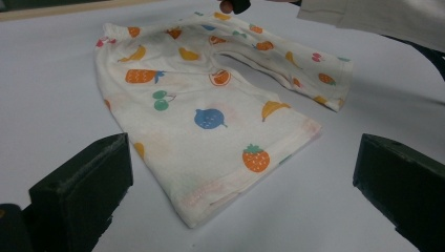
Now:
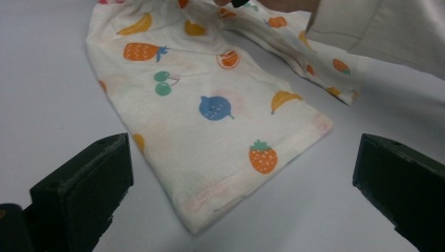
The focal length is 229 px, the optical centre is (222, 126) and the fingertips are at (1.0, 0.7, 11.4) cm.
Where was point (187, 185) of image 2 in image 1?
[185, 184]
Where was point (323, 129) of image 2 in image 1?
[312, 132]
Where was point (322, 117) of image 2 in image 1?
[310, 121]
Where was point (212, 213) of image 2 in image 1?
[208, 207]
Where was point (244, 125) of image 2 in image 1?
[236, 132]
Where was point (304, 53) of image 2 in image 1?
[291, 69]
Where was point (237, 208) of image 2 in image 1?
[233, 204]
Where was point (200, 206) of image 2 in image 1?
[197, 201]
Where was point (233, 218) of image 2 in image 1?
[229, 214]
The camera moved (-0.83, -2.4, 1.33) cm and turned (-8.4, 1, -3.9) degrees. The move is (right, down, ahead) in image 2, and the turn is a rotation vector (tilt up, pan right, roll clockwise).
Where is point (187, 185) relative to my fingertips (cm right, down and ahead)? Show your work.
Match in image 1: (185, 184)
Lens distortion: small
Corrected for the turn = (185, 184) rotated by (8.4, -1, 3.9) degrees = (179, 147)
Parallax in y = 147 − 185 = -38 px
Pixels from centre = 147 − 126 = 21 px
Depth = (focal length × move down − pixels from centre × move ahead) / parallax = (229 × (-2.4) − 21 × 1.33) / (-38) = (-549.6 − 27.93) / (-38) = -577.53 / (-38) = 15.2 cm
Right of the camera = (x − centre x) × depth / focal length = (187 − 222) × 15.2 / 229 = -2.3 cm
Down from the camera = (y − centre y) × depth / focal length = (185 − 126) × 15.2 / 229 = 3.9 cm
From the fingertips = (right, down, depth) − fingertips = (-2.3, 3.9, 15.2) − (1.0, 0.7, 11.4) = (-3.3, 3.2, 3.8) cm
Between the fingers? no
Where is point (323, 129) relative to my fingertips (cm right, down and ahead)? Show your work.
Match in image 1: (312, 132)
Lens distortion: small
Corrected for the turn = (312, 132) rotated by (8.4, -1, 3.9) degrees = (308, 104)
Parallax in y = 104 − 129 = -25 px
Pixels from centre = 104 − 126 = -22 px
Depth = (focal length × move down − pixels from centre × move ahead) / parallax = (229 × (-2.4) − (-22) × 1.33) / (-25) = (-549.6 − (-29.26)) / (-25) = -520.34 / (-25) = 20.8 cm
Right of the camera = (x − centre x) × depth / focal length = (323 − 222) × 20.8 / 229 = 9.2 cm
Down from the camera = (y − centre y) × depth / focal length = (129 − 126) × 20.8 / 229 = 0.3 cm
From the fingertips = (right, down, depth) − fingertips = (9.2, 0.3, 20.8) − (1.0, 0.7, 11.4) = (8.2, -0.4, 9.4) cm
Between the fingers? no
